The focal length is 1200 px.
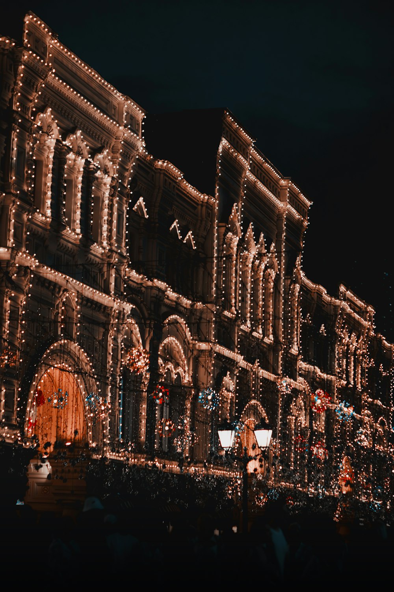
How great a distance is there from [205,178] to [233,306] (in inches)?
189

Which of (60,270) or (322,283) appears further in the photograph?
(322,283)

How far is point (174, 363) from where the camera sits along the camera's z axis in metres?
39.2

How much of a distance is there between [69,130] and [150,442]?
1044 cm

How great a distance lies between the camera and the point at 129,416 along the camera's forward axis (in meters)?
35.8

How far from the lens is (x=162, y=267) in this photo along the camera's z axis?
3884 cm

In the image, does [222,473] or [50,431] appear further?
[222,473]

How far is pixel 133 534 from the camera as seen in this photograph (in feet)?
58.5

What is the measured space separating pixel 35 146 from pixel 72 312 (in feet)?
14.8

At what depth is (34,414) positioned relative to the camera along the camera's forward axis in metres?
30.2

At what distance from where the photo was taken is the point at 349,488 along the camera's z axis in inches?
2279

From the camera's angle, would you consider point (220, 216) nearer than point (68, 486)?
No

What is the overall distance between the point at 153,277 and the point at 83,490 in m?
10.2

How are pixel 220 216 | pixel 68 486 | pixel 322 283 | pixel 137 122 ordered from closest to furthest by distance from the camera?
1. pixel 68 486
2. pixel 137 122
3. pixel 220 216
4. pixel 322 283

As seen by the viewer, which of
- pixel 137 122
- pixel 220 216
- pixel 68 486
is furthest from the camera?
pixel 220 216

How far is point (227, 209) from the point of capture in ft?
144

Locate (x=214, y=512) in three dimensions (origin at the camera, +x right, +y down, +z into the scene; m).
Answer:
(0.48, 6.01, 33.34)

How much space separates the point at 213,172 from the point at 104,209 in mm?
9689

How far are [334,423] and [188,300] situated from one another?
68.4 ft

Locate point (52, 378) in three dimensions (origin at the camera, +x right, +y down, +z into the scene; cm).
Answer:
(-381, 217, 3159)

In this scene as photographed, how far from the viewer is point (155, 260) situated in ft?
120

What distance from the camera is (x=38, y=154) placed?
3042 centimetres

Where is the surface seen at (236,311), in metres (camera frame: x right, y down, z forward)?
(1.45, 0.57, 43.97)
